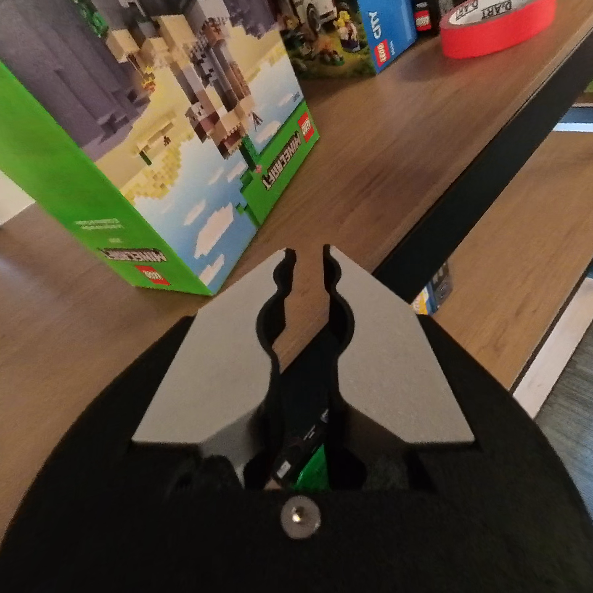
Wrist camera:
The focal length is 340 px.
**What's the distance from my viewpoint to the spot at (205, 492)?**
It's roughly 56 mm from the lens.

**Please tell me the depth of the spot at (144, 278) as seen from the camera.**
245 mm or so.

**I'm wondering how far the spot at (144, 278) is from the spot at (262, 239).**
It's about 87 mm.

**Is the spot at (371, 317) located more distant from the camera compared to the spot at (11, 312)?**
no

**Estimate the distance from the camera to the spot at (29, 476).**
Maybe 189 mm.

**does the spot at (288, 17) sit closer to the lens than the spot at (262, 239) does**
no

